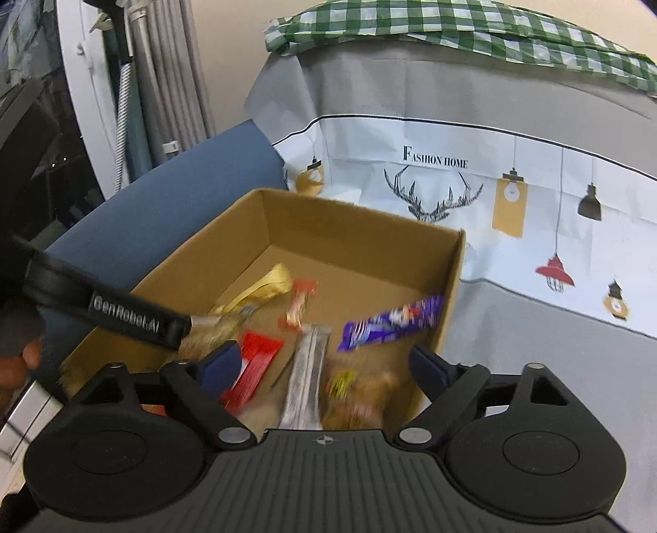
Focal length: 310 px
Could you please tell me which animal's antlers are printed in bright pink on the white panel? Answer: The antlers printed on the white panel are dark grey rather than pink, and they look like a deer's.
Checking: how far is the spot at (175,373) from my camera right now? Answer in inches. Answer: Somewhere near 3 inches.
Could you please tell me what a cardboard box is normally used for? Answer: Storing or carrying things
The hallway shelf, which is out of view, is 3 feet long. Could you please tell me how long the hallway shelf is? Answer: The hallway shelf is 3 feet long.
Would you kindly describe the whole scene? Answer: A black gripper reaches towards an open container holding several wrapped snacks in various colours. Behind it are a blue padded surface and a grey covering with a white panel showing lamps and antlers. A checked fabric lies along the top, and part of a person's hand is visible at the left.
